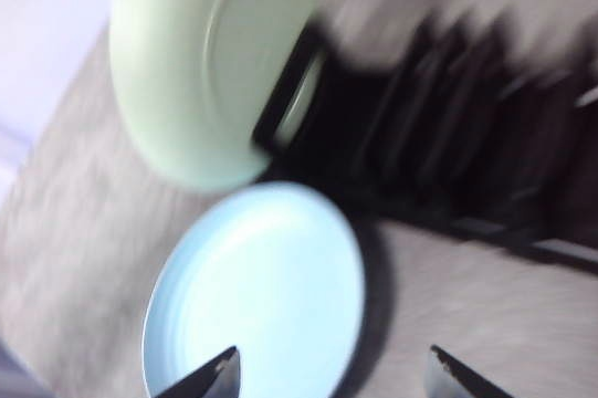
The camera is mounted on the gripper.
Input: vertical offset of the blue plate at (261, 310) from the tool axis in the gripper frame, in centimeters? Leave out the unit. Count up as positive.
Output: -9.8
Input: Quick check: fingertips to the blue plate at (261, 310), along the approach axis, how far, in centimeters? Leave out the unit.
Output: 22.5
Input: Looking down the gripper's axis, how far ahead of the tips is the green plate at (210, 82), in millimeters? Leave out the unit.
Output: 189
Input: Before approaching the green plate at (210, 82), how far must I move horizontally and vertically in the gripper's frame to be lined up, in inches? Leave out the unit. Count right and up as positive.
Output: (-2.8, 2.6)
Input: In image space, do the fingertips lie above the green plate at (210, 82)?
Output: no
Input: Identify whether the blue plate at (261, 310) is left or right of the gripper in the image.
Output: left
